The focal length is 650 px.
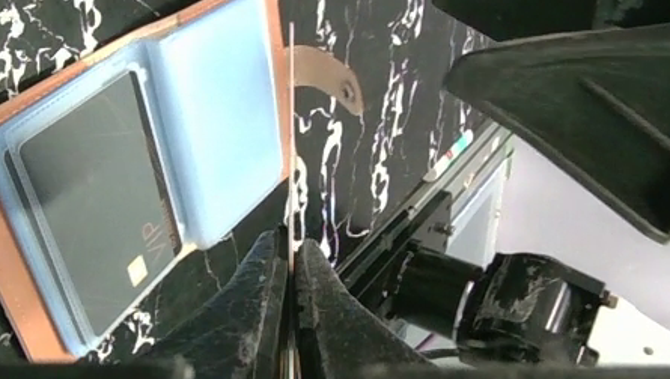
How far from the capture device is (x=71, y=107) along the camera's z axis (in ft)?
0.659

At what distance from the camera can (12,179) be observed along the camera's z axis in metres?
0.189

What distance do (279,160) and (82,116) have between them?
121 mm

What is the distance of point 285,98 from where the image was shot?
0.307 meters

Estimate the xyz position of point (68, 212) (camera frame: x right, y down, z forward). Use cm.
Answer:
(-8.9, 0.8, 21.1)

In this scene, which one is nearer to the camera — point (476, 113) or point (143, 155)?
point (143, 155)

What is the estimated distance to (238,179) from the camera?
0.288 meters

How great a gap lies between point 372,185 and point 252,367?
38.1 centimetres

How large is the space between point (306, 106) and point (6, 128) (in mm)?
186

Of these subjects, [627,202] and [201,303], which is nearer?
[627,202]

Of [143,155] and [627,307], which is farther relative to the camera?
[627,307]

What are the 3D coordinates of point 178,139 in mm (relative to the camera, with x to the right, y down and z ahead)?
(-61, -20, 250)

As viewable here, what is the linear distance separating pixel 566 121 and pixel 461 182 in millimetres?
444

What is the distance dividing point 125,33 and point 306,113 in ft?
0.453

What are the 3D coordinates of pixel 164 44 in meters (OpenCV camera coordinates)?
(-0.061, -0.052, 0.228)

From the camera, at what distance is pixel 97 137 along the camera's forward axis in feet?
0.702

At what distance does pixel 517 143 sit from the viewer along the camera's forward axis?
2.478ft

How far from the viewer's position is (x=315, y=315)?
9.6cm

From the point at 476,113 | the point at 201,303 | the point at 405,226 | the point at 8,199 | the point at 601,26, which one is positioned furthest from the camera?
the point at 476,113

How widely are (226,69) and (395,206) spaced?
10.50 inches

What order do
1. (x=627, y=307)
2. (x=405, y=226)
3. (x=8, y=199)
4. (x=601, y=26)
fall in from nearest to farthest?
(x=8, y=199), (x=601, y=26), (x=627, y=307), (x=405, y=226)

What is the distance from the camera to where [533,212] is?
77.8 cm

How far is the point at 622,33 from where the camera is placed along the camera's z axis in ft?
0.570
